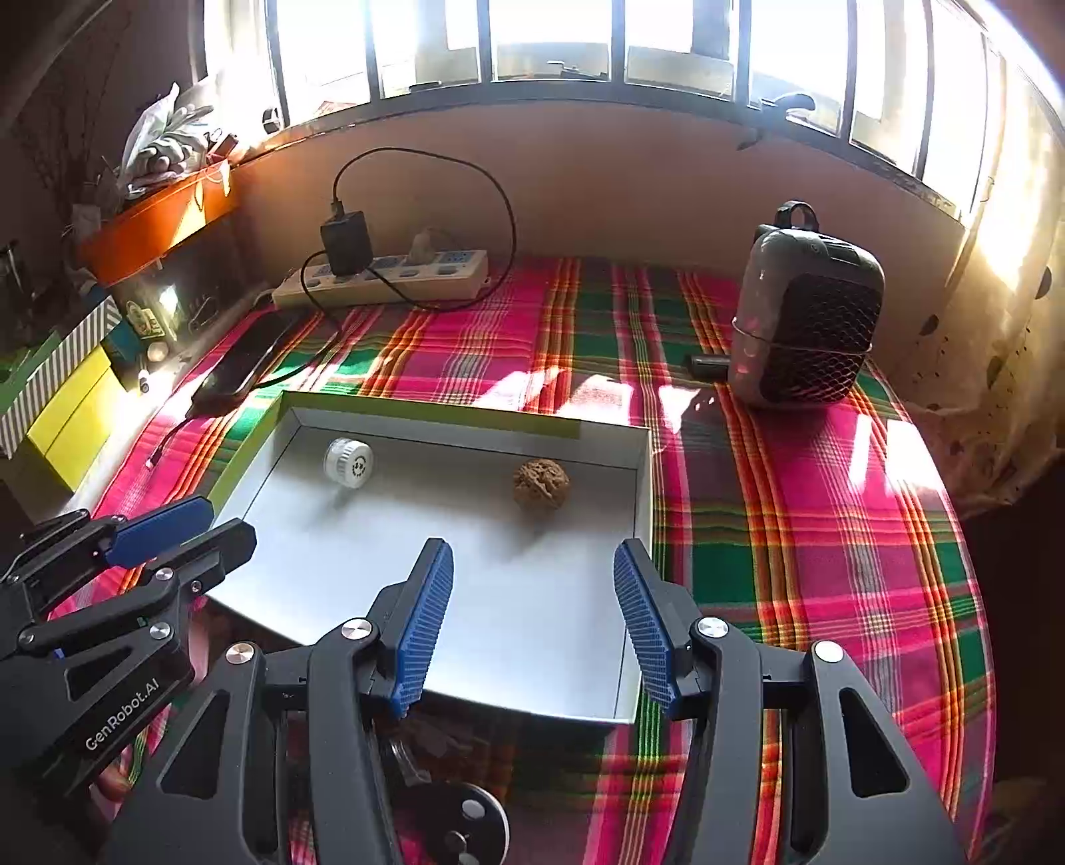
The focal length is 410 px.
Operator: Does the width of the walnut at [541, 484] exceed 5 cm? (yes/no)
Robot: no
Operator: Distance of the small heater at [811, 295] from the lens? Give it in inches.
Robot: 7.6
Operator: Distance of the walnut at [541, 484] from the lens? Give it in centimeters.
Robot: 20.1
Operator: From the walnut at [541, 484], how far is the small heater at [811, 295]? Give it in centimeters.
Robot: 19.9
